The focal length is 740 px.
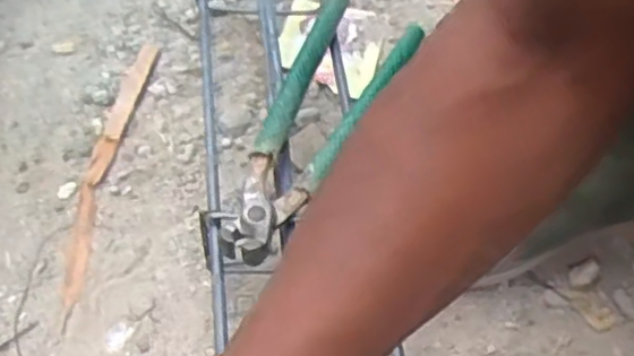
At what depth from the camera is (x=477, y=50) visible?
28.6 centimetres

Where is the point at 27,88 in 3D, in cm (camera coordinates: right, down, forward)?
(-25.0, -7.7, 63.4)

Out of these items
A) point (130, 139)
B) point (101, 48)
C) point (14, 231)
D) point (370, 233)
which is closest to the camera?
point (370, 233)

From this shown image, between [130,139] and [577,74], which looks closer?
[577,74]

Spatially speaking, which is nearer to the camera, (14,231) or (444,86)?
(444,86)

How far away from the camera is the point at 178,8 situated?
715 millimetres

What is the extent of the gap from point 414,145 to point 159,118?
1.270 feet

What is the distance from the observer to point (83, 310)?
0.517m

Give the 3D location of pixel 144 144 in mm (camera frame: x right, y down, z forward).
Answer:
(-143, -28, 609)

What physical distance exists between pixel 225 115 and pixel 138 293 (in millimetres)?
178

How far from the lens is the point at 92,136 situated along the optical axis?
2.009 feet

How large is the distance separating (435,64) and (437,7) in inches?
17.51

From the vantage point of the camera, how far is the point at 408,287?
293 millimetres

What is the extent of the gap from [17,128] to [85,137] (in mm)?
57

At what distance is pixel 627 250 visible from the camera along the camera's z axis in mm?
560

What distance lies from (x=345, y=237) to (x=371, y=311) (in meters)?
0.031

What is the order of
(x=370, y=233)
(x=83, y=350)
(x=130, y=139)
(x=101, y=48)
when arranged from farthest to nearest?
(x=101, y=48) > (x=130, y=139) > (x=83, y=350) > (x=370, y=233)

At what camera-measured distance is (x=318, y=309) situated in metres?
0.282

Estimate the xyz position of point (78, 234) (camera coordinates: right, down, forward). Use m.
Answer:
(-0.179, 0.043, 0.553)

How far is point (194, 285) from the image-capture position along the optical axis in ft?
1.753

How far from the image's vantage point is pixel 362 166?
300mm

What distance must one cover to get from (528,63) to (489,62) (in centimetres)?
1.5

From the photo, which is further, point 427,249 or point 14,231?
point 14,231
